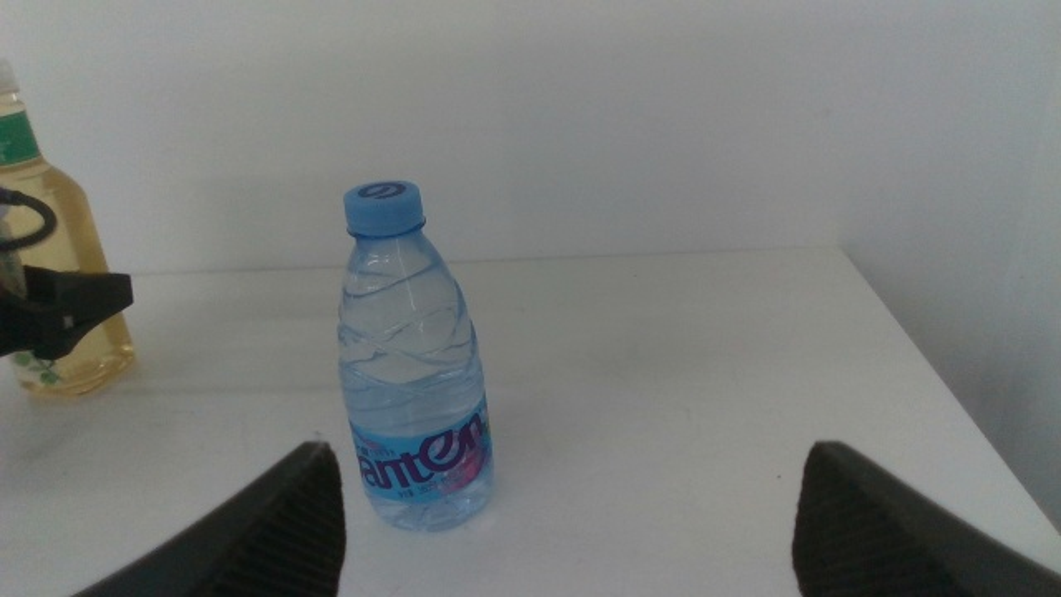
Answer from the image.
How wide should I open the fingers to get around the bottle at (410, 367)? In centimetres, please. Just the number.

6.2

